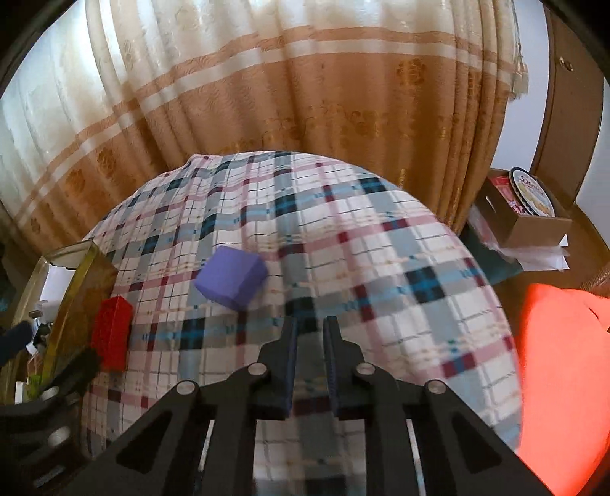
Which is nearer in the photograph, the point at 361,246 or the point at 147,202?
the point at 361,246

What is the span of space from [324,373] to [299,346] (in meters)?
0.022

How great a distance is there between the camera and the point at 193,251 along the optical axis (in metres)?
0.197

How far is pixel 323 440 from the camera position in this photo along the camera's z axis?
9.3 centimetres

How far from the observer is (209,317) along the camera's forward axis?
152 millimetres

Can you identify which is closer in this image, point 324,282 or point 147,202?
point 324,282

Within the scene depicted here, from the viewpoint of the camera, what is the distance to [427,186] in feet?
1.900

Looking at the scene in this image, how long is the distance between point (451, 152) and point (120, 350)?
0.709m

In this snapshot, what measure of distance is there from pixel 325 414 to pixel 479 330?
0.325ft

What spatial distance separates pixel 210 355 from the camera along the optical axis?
134mm

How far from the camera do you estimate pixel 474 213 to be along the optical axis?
2.189 feet

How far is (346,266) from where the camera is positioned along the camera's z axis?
0.155 meters

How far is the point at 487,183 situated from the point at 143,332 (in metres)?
0.925

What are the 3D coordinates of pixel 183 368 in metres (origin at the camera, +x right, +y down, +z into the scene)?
(-0.083, 0.071, 0.130)

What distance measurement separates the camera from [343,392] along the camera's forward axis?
66mm

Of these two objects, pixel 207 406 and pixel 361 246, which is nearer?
pixel 207 406

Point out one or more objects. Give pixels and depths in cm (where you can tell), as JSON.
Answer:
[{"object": "red brick", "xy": [111, 334], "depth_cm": 12.8}, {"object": "purple cube", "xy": [231, 277], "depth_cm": 15.0}, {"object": "orange cushion", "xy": [564, 381]}, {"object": "cardboard box", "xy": [522, 213]}, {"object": "tray", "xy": [80, 301]}]

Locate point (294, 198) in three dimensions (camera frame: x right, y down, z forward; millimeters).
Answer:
(-12, -59, 210)
